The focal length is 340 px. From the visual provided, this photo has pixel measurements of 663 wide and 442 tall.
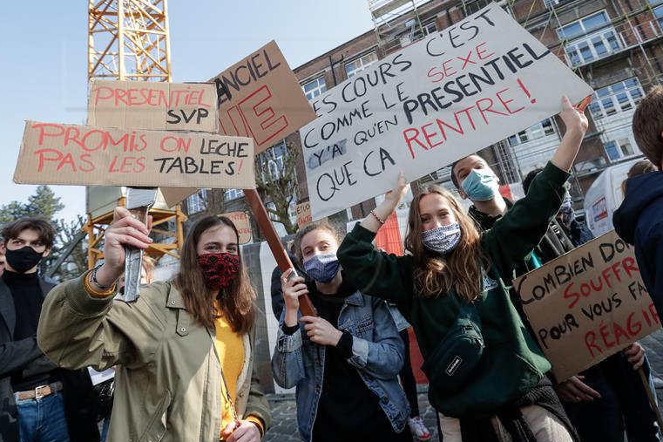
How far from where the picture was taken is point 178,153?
61.6 inches

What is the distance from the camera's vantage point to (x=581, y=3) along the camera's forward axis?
17.0 m

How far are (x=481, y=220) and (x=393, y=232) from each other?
4.83 metres

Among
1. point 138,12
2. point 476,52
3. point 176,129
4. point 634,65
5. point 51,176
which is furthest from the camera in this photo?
point 138,12

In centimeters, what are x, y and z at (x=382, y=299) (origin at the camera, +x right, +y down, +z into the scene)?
(29, 45, 199)

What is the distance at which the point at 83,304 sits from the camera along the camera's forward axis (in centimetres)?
117

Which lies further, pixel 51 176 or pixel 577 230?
pixel 577 230

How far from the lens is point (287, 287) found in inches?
72.4

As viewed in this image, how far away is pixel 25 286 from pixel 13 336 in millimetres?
358

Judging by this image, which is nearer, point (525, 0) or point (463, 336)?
point (463, 336)

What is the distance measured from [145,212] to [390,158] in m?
1.36

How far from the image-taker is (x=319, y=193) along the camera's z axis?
90.5 inches

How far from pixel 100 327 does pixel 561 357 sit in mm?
2094

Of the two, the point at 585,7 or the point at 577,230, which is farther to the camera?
the point at 585,7

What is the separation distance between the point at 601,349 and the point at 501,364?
27.9 inches

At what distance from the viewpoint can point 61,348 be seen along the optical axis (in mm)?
1207

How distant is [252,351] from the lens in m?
1.84

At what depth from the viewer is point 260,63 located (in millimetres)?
2317

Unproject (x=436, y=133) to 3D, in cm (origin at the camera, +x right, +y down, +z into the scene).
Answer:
(62, -52, 204)

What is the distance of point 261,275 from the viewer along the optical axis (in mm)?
6061

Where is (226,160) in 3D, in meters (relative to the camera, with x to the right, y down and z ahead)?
(-0.49, -0.28, 1.63)

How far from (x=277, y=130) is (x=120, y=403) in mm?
1632

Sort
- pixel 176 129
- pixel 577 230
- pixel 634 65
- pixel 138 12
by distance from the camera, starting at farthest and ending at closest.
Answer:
pixel 138 12, pixel 634 65, pixel 577 230, pixel 176 129
